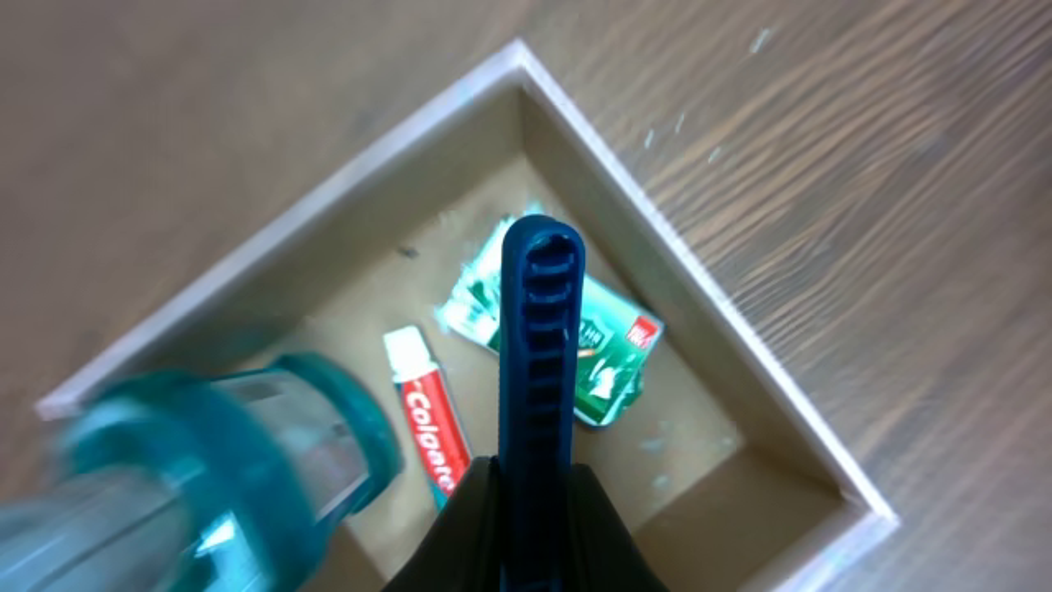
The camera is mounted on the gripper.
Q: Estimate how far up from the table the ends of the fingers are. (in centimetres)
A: 17.1 cm.
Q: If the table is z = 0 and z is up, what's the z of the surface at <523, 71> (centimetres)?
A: 10.2 cm.
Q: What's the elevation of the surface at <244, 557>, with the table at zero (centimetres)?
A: 13.3 cm.
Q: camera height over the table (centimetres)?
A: 26.8 cm.
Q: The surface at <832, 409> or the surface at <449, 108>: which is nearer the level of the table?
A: The surface at <832, 409>.
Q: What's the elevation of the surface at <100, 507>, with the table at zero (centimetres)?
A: 15.9 cm.
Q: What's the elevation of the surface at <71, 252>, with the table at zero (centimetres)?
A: 0.0 cm.
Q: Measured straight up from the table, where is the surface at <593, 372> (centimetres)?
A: 3.2 cm.
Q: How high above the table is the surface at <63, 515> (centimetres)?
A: 16.6 cm.
